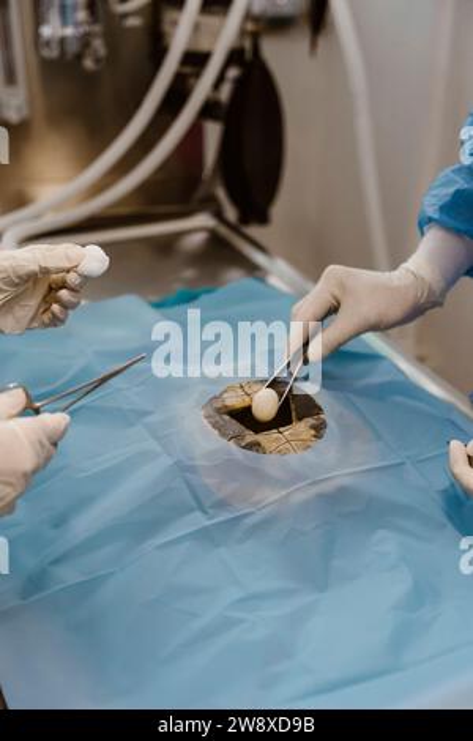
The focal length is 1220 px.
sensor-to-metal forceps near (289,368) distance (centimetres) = 102
